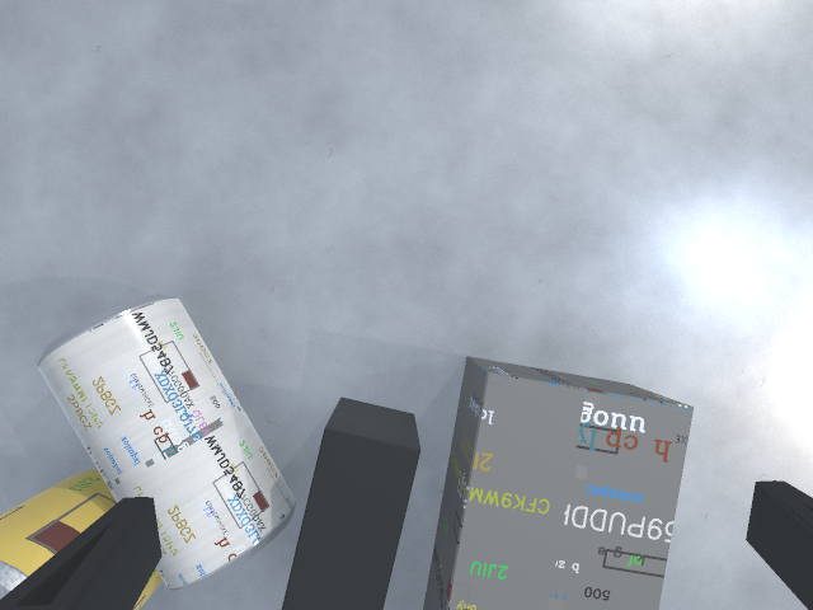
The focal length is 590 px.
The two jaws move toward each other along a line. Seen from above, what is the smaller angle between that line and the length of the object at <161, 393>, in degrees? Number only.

61

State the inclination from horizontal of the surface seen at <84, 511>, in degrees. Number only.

90

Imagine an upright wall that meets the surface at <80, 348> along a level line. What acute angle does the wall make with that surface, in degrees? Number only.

89

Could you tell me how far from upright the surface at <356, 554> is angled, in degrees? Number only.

90

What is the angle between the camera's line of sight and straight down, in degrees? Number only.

1

